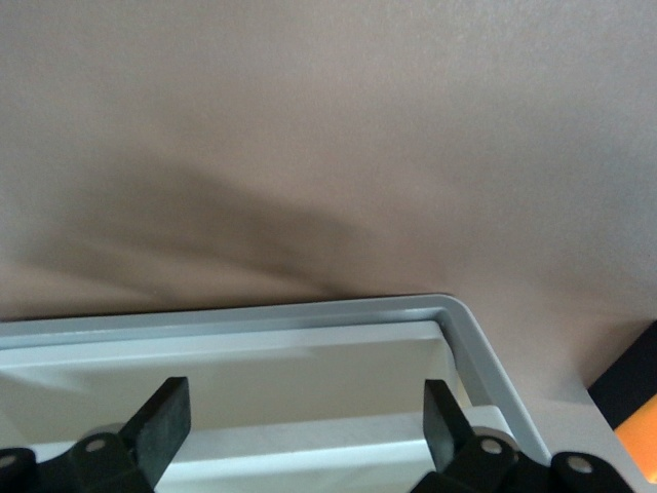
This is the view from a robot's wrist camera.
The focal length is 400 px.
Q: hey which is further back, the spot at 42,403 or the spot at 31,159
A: the spot at 42,403
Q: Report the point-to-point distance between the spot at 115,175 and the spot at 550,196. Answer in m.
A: about 0.20 m
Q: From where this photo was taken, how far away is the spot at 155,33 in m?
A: about 0.14 m
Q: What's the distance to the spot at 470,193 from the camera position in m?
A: about 0.19 m
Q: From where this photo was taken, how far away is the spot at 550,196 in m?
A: about 0.19 m
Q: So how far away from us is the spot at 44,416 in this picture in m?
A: about 0.21 m
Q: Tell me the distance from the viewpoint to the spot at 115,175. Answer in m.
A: about 0.17 m
